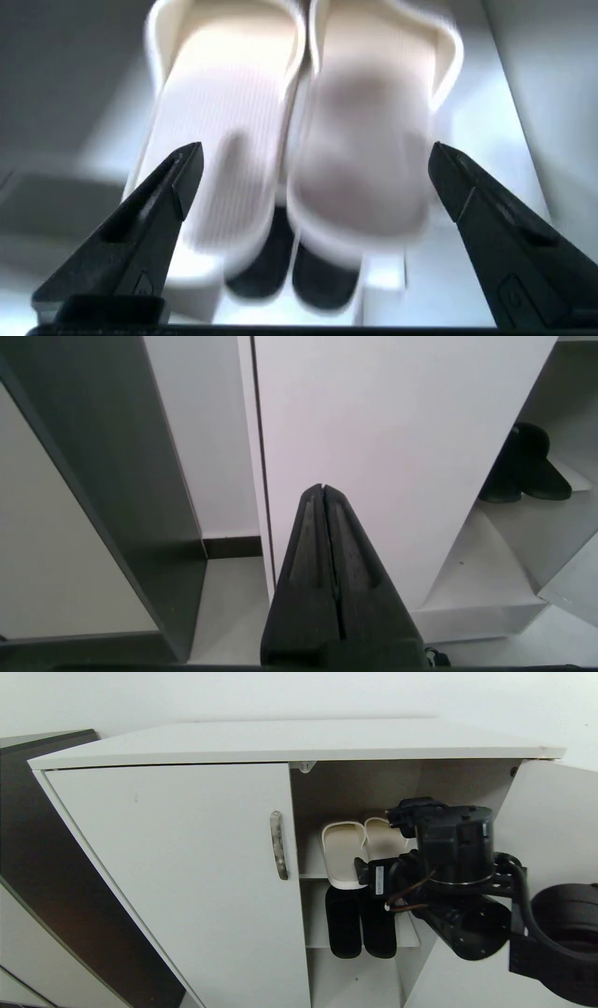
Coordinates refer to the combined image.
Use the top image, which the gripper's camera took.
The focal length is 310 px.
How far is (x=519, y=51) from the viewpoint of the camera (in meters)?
0.256

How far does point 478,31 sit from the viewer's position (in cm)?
26.3

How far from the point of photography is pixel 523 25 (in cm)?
24.8

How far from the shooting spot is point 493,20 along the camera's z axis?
0.256 metres
